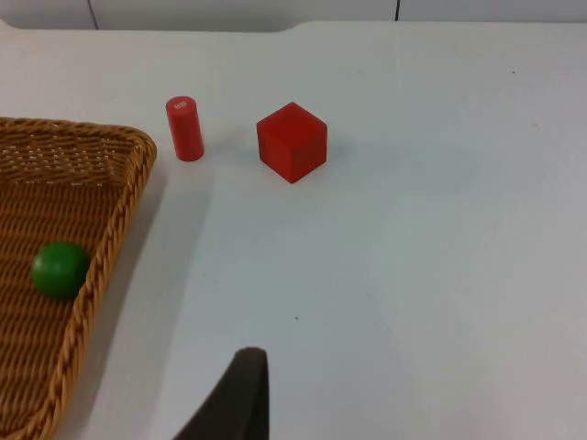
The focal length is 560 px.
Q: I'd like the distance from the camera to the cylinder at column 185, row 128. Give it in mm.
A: Depth: 543 mm.
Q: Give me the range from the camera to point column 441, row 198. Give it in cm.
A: Roughly 52.9 cm from the viewpoint.
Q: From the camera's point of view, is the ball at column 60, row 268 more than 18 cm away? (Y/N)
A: Y
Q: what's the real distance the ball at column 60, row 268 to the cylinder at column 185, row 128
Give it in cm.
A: They're about 18.8 cm apart.
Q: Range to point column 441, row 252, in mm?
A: Somewhere near 486 mm.
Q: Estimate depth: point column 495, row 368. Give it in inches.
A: Roughly 16.3 in from the viewpoint.
